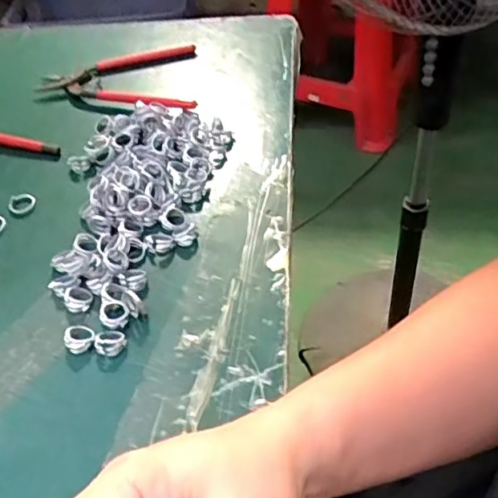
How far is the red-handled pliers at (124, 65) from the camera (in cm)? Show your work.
Edges: (36, 90), (196, 46)
Physical span across the view ≈ 15.3 cm
Span in pixels = sqrt((196 - 36)^2 + (90 - 46)^2) = 166 px
Focal length ≈ 600 px
Depth = focal length * physical span / span in pixels = 600 * 15.3 / 166 = 55.3 cm
